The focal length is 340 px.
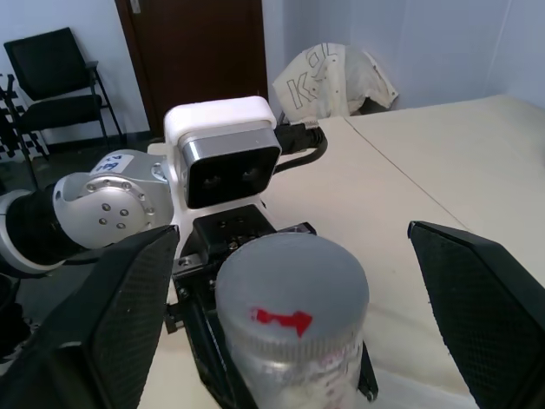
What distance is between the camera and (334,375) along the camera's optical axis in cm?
9.6

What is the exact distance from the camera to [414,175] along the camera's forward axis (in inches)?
20.08

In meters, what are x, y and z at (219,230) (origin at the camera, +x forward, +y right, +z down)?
(0.162, -0.025, 0.012)

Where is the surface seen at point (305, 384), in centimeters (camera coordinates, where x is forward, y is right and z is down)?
(9.3, 0.9, 4.9)

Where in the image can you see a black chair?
[57,94]

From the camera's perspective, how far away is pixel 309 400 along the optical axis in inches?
3.86

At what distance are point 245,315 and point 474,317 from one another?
0.178ft

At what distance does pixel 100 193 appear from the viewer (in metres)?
0.217

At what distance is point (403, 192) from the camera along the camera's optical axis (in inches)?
18.76

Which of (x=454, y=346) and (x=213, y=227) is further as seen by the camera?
(x=213, y=227)

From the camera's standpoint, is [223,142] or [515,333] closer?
[515,333]

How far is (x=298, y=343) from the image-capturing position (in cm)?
8.7

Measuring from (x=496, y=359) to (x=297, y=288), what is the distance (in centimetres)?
4.9

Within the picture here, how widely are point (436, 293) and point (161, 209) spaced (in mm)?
183

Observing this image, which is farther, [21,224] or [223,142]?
[21,224]

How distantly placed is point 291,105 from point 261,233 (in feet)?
4.473

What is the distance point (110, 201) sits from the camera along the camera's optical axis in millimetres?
219

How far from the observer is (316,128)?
0.592 feet
